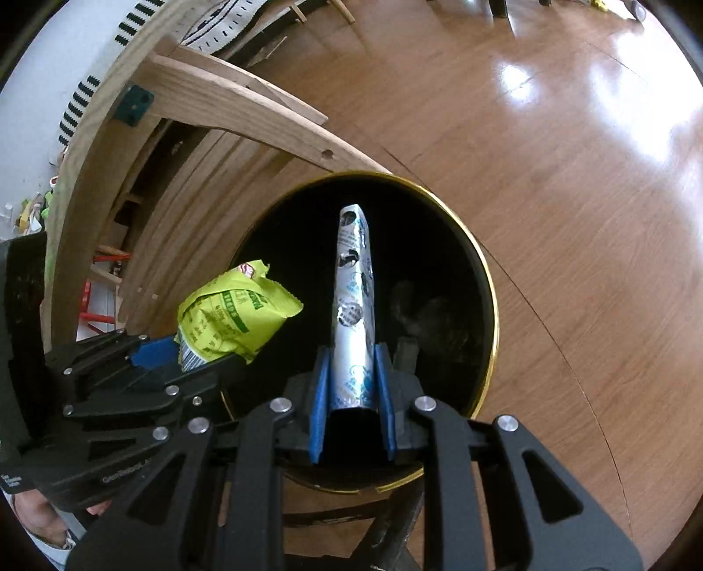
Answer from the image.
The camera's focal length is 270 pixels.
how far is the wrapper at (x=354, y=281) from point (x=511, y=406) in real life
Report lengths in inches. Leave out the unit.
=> 14.9
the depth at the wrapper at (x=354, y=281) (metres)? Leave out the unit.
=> 0.122
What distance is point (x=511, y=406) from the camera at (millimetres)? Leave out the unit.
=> 339
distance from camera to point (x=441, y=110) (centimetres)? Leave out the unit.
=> 47.2
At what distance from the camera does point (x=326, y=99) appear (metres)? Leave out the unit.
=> 0.626
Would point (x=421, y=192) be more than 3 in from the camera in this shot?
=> Yep.
